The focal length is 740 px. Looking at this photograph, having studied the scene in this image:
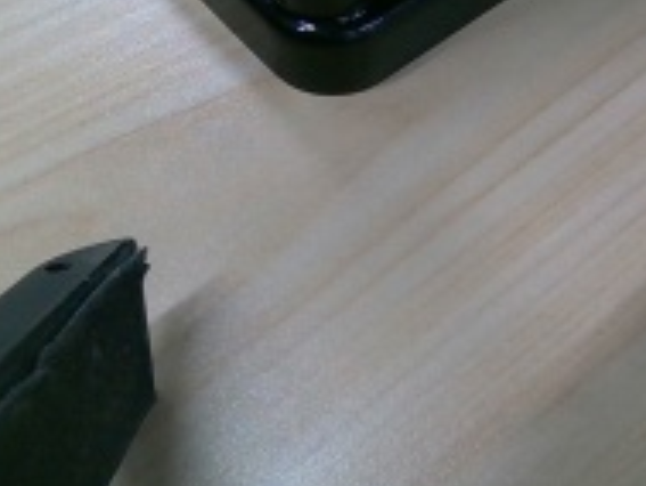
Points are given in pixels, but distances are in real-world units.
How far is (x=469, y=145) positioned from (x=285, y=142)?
0.030m

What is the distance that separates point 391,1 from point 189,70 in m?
0.036

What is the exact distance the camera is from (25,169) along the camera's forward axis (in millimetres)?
120

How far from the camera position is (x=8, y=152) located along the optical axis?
0.400ft

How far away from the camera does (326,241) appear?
0.365 feet

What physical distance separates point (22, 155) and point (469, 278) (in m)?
0.073

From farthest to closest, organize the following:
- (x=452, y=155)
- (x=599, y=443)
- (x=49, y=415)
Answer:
(x=452, y=155) → (x=599, y=443) → (x=49, y=415)

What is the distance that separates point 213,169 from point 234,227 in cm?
1.1

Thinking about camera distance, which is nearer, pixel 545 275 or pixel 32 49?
pixel 545 275

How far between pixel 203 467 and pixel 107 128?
57 mm

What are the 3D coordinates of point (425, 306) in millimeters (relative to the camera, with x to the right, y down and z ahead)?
(15, 9, 106)

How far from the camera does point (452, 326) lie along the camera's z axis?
10.4 cm

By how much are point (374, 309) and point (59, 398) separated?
47 millimetres

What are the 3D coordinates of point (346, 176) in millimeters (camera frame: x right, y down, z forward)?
(4, -10, 116)

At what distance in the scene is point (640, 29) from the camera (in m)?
0.125

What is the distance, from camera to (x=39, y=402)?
68 millimetres

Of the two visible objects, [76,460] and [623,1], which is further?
[623,1]

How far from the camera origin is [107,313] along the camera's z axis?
80 mm

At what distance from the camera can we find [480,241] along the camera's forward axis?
109 mm

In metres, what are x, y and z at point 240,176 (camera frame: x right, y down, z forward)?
(-0.013, -0.010, 0.117)

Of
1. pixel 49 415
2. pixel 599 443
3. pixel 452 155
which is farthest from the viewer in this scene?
pixel 452 155

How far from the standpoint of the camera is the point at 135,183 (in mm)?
118
